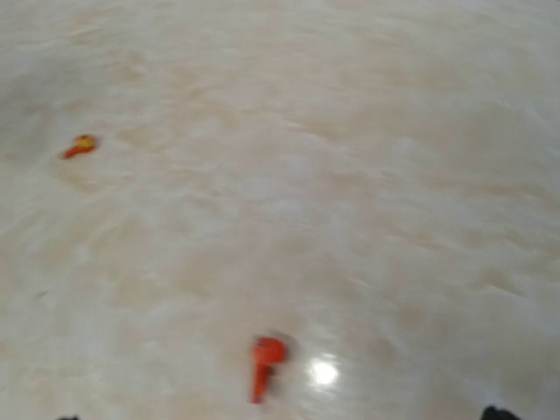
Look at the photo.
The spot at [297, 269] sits 0.240 m from the camera.
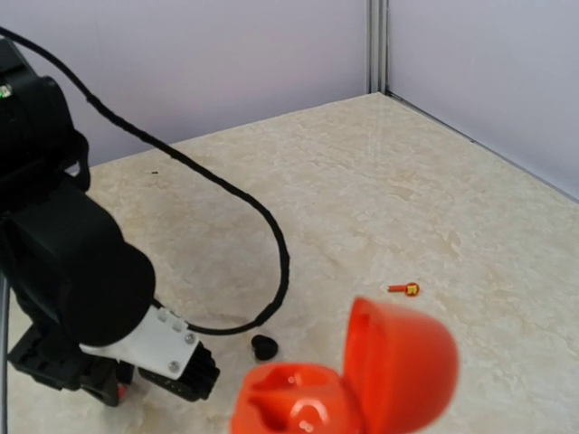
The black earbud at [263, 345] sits 0.403 m from the camera.
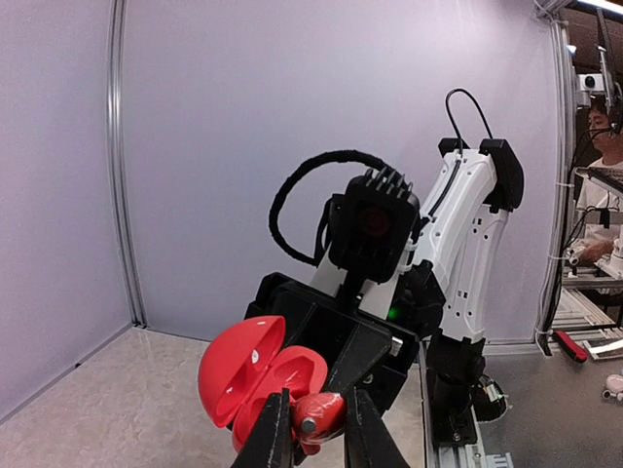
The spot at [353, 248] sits 0.167 m from the camera.
